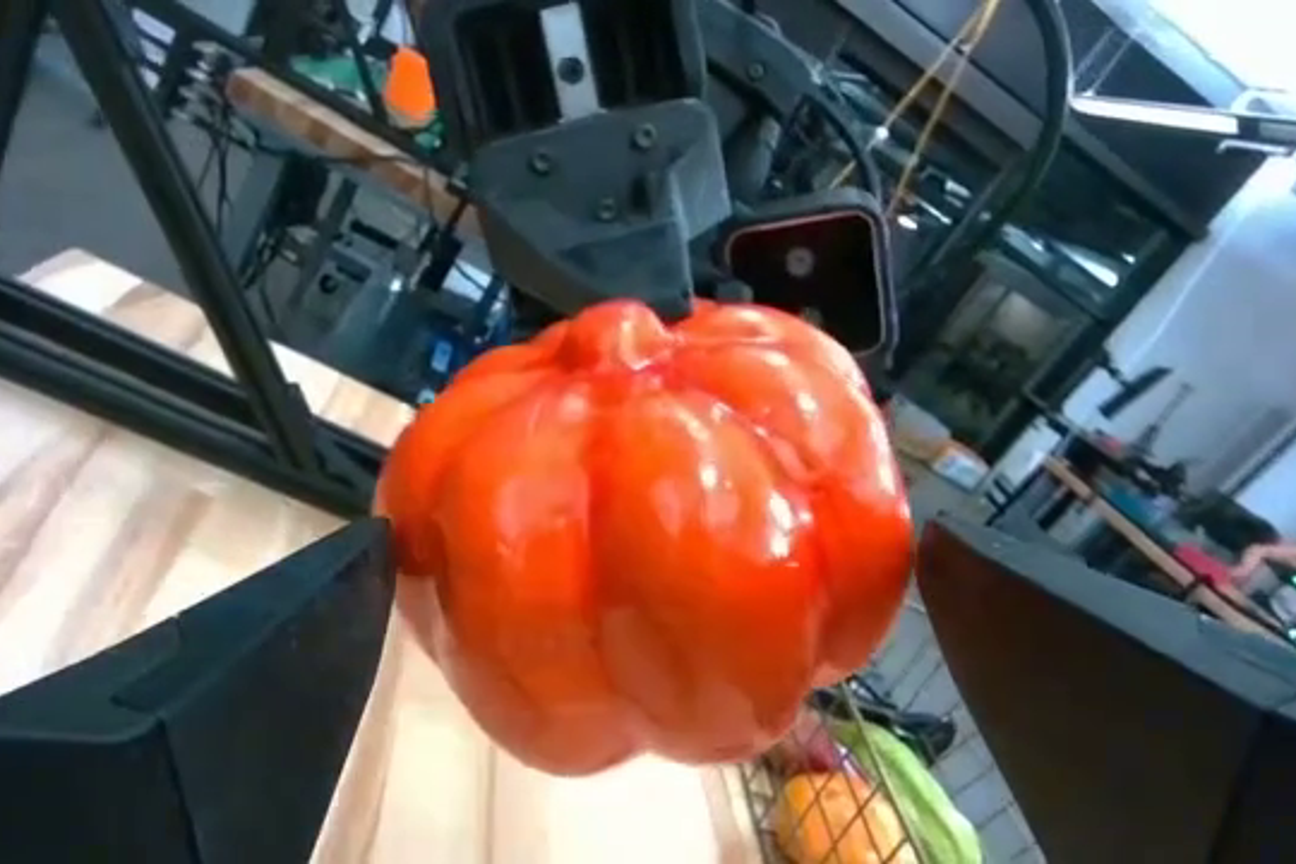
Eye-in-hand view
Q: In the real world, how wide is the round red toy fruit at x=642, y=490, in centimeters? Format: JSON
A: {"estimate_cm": 6.8}
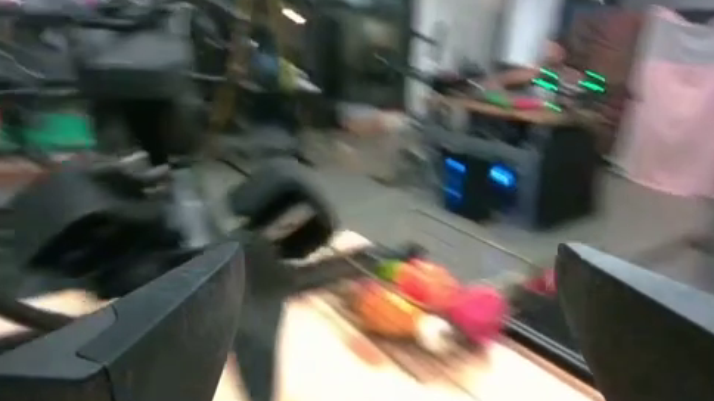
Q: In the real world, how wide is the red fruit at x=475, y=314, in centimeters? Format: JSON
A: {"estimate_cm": 7.4}
